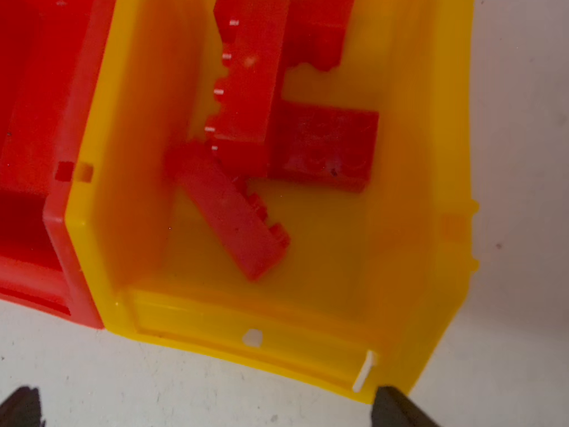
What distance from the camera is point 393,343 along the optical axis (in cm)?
13.2

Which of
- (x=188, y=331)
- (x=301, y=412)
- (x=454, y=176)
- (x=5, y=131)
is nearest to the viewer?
(x=454, y=176)

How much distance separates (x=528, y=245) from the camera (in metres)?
0.19

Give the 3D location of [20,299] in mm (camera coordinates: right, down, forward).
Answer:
(-125, 39, 159)

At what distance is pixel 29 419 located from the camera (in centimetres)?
7.9

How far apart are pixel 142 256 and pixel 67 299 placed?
0.120 ft

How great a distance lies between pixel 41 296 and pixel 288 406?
0.408 ft

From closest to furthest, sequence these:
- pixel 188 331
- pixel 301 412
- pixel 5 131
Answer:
pixel 188 331, pixel 301 412, pixel 5 131

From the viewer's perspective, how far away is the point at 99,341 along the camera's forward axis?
188mm

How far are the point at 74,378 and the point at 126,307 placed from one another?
7.9 centimetres

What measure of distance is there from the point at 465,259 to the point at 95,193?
4.43 inches

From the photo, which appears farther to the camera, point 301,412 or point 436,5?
point 301,412

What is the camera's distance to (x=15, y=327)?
0.625ft

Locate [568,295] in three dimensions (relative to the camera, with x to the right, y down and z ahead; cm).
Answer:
(11.2, 3.0, 18.6)

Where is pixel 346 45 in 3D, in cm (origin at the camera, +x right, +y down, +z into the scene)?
(2.9, -8.1, 20.1)

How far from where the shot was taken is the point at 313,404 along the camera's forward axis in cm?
18.2

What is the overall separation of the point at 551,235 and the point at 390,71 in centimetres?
9.5

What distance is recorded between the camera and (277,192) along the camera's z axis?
191 mm

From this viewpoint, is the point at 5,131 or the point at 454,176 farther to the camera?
the point at 5,131

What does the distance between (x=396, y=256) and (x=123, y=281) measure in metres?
0.10

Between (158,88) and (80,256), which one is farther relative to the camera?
(158,88)

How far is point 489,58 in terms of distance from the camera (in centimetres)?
20.3

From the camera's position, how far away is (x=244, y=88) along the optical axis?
14.3cm
